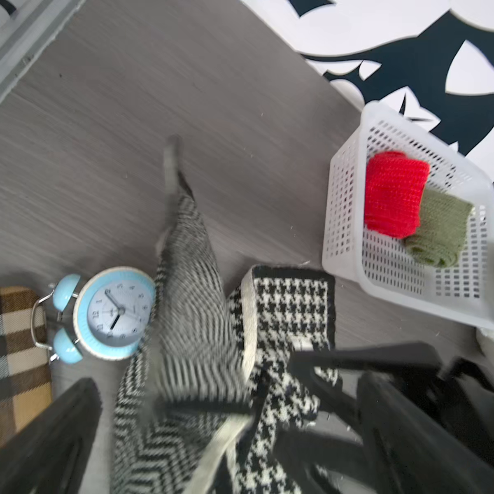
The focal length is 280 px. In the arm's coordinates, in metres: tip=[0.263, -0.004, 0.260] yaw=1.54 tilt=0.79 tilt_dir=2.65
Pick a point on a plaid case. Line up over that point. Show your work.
Plaid case: pixel (1, 363)
Spot straight below the gripper: (138, 337)
Offset right in the image ≈ -0.110 m
Offset up in the image ≈ -0.016 m
Image right, in the arm's axes = (cos(yaw), sin(yaw)) = (cos(1.54), sin(1.54)) = (0.031, 1.000)
Image up, in the arm's axes = (-sin(yaw), cos(yaw)) = (-1.000, 0.031)
Move = offset right × image right + offset up × image up = -0.110 × (0.031, 1.000) + (-0.016) × (-1.000, 0.031) = (0.013, -0.110) m
Goal = tip + move = (0.263, -0.004) + (0.013, -0.110) = (0.276, -0.114) m
Length of the move = √(0.013² + (-0.110)²) = 0.111 m
Lined up before moving (within 0.02 m)? 0.111 ≥ 0.02, so no
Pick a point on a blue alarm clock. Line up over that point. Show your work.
Blue alarm clock: pixel (117, 312)
Spot straight below the gripper: (138, 337)
Offset right in the image ≈ -0.021 m
Offset up in the image ≈ 0.022 m
Image right, in the arm's axes = (cos(yaw), sin(yaw)) = (cos(1.54), sin(1.54)) = (0.031, 1.000)
Image up, in the arm's axes = (-sin(yaw), cos(yaw)) = (-1.000, 0.031)
Move = offset right × image right + offset up × image up = -0.021 × (0.031, 1.000) + 0.022 × (-1.000, 0.031) = (-0.023, -0.020) m
Goal = tip + move = (0.263, -0.004) + (-0.023, -0.020) = (0.240, -0.024) m
Length of the move = √((-0.023)² + (-0.020)²) = 0.030 m
Lined up before moving (within 0.02 m)? 0.030 ≥ 0.02, so no
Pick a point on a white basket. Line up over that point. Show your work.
White basket: pixel (335, 205)
Spot straight below the gripper: (138, 337)
Offset right in the image ≈ 0.291 m
Offset up in the image ≈ 0.173 m
Image right, in the arm's axes = (cos(yaw), sin(yaw)) = (cos(1.54), sin(1.54)) = (0.031, 1.000)
Image up, in the arm's axes = (-sin(yaw), cos(yaw)) = (-1.000, 0.031)
Move = offset right × image right + offset up × image up = 0.291 × (0.031, 1.000) + 0.173 × (-1.000, 0.031) = (-0.164, 0.296) m
Goal = tip + move = (0.263, -0.004) + (-0.164, 0.296) = (0.099, 0.292) m
Length of the move = √((-0.164)² + 0.296²) = 0.338 m
Lined up before moving (within 0.02 m)? 0.338 ≥ 0.02, so no
